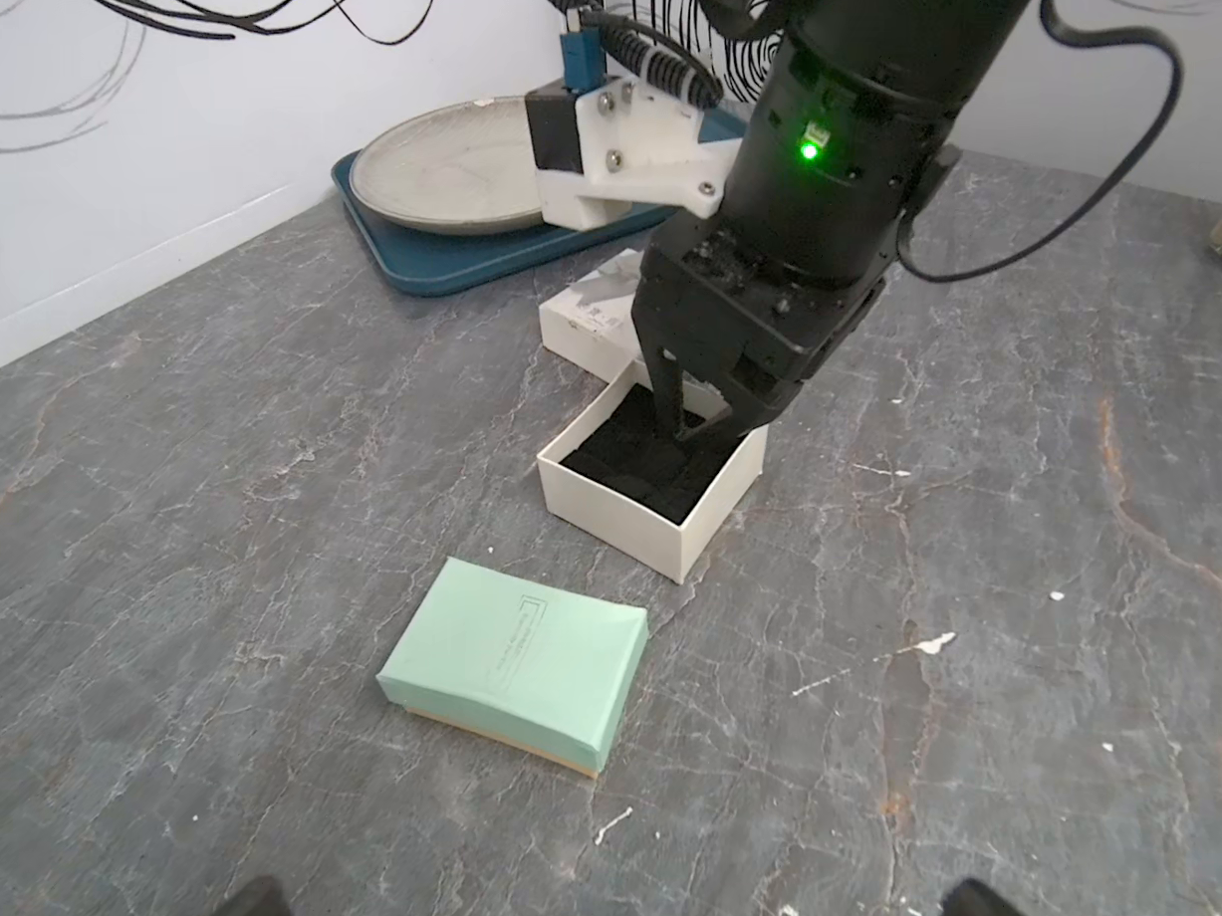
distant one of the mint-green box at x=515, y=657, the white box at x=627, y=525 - the white box
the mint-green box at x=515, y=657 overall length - 0.08 meters
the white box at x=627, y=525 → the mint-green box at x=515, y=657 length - 0.08 meters
